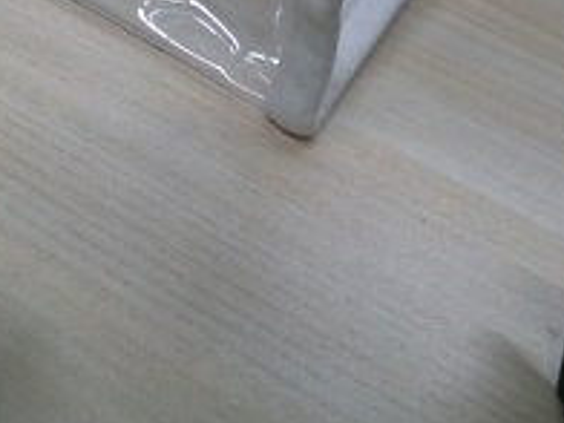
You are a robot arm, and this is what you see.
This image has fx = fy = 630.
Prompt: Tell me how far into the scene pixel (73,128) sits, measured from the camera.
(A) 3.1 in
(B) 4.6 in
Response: B

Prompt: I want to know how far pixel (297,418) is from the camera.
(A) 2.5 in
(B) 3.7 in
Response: B

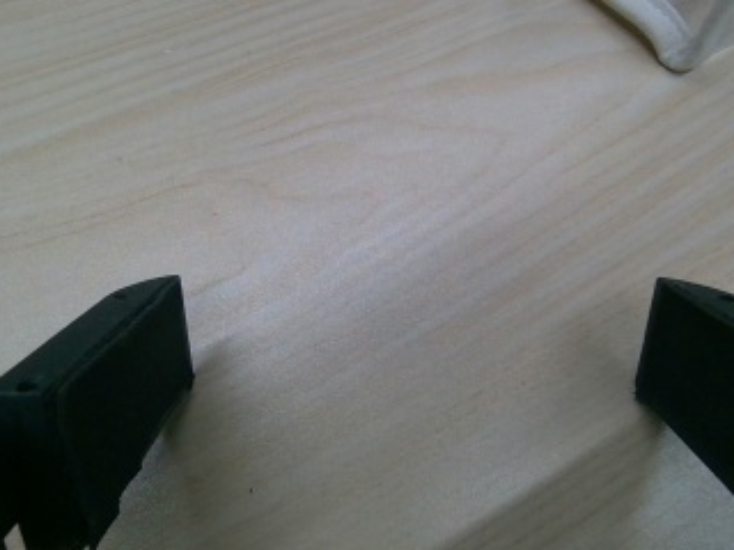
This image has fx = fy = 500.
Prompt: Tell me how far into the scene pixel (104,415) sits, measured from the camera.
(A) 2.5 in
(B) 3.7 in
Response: A

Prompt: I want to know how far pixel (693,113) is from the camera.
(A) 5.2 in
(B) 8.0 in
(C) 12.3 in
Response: A

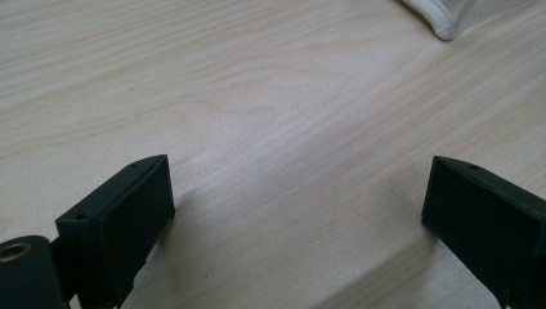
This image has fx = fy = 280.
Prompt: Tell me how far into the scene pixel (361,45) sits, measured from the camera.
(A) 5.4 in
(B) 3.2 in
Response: A

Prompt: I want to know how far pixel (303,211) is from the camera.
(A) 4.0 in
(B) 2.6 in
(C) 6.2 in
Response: A

